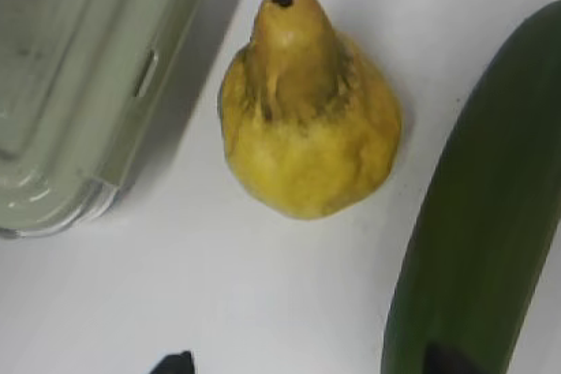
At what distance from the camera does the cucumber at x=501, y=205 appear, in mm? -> 236 millimetres.
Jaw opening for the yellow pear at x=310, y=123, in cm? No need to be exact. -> 6 centimetres.
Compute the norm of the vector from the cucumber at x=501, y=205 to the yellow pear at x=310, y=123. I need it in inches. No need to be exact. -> 3 inches.
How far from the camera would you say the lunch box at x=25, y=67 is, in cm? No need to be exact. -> 25 centimetres.
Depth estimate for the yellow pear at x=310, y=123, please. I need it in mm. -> 227 millimetres.
